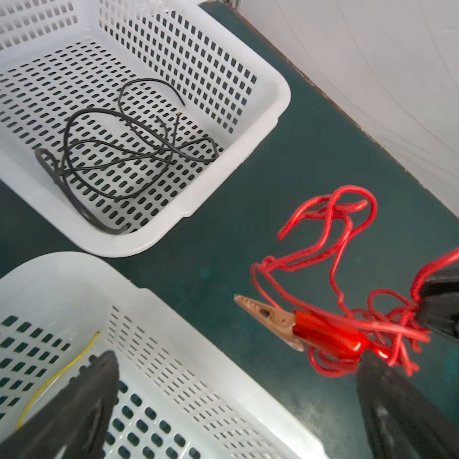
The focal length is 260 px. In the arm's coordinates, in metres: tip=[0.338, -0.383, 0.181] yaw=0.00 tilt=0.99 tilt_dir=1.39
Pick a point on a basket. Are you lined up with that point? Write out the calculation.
Basket: at (0, 65)
Where the gripper would land if it went straight down: (203, 369)
Error right in the image ≈ -0.250 m
Error up in the image ≈ 0.305 m
Image right, in the arm's axes = (cos(yaw), sin(yaw)) = (cos(0.00), sin(0.00)) = (1.000, 0.000)
Image up, in the arm's axes = (-sin(yaw), cos(yaw)) = (0.000, 1.000)
Move = error right · image right + error up · image up = -0.250 · (1.000, 0.000) + 0.305 · (0.000, 1.000) = (-0.250, 0.305) m
Goal = tip + move = (0.338, -0.383) + (-0.250, 0.305) = (0.088, -0.078) m
Distance to move = √((-0.250)² + 0.305²) = 0.394 m
Lined up (within 0.02 m)? 0.394 ≥ 0.02, so no
